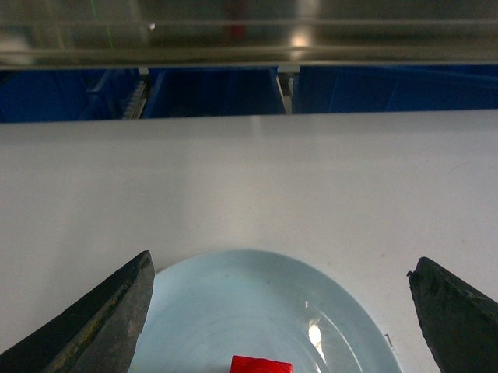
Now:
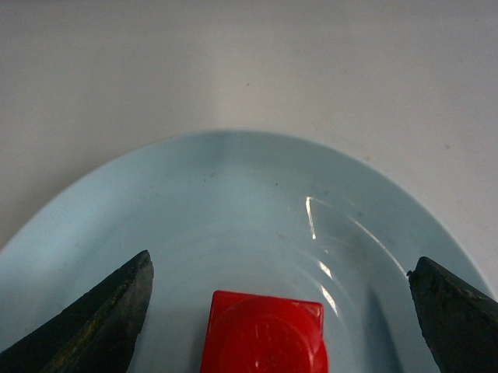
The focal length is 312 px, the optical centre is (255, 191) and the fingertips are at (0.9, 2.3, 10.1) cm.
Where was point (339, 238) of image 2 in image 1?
[308, 321]
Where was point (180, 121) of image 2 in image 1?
[204, 234]
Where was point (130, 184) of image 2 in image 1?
[174, 282]
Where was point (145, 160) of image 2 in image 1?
[183, 267]
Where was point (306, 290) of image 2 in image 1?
[287, 356]
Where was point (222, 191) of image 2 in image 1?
[233, 286]
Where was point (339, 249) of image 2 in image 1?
[309, 330]
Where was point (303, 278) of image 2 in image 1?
[285, 348]
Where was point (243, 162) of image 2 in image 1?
[247, 267]
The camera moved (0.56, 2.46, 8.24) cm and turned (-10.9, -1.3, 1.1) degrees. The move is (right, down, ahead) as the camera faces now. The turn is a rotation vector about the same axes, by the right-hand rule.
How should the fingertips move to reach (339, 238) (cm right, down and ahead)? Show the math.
In image 1: (308, 321)
Lens distortion: small
Corrected for the turn = (308, 321) rotated by (10.9, 1.3, -1.1) degrees = (314, 255)
Disparity in x = 314 - 339 = -25 px
Pixels from centre = 314 - 255 = 59 px
Depth = (focal length * move right - pixels from centre * move ahead) / disparity = (312 * 0.56 - 59 * 8.24) / (-25) = (174.72 - 486.16) / (-25) = -311.44 / (-25) = 12.5 cm
Right of the camera = (x - centre x) * depth / focal length = (339 - 255) * 12.5 / 312 = 3.4 cm
Down from the camera = (y - centre y) * depth / focal length = (238 - 191) * 12.5 / 312 = 1.9 cm
Offset = (right, down, depth) - fingertips = (3.4, 1.9, 12.5) - (0.9, 2.3, 10.1) = (2.5, -0.4, 2.4) cm
If I closed now, would that point be between the fingertips? no
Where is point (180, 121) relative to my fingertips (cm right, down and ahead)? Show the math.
In image 1: (204, 234)
Lens distortion: small
Corrected for the turn = (204, 234) rotated by (10.9, 1.3, -1.1) degrees = (212, 175)
Disparity in y = 175 - 121 = 54 px
Pixels from centre = 175 - 191 = -16 px
Depth = (focal length * move down - pixels from centre * move ahead) / disparity = (312 * 2.46 - (-16) * 8.24) / 54 = (767.52 - (-131.84)) / 54 = 899.36 / 54 = 16.7 cm
Right of the camera = (x - centre x) * depth / focal length = (180 - 255) * 16.7 / 312 = -4.0 cm
Down from the camera = (y - centre y) * depth / focal length = (121 - 191) * 16.7 / 312 = -3.7 cm
Offset = (right, down, depth) - fingertips = (-4.0, -3.7, 16.7) - (0.9, 2.3, 10.1) = (-4.9, -6.0, 6.6) cm
If I closed now, would that point be between the fingertips? no
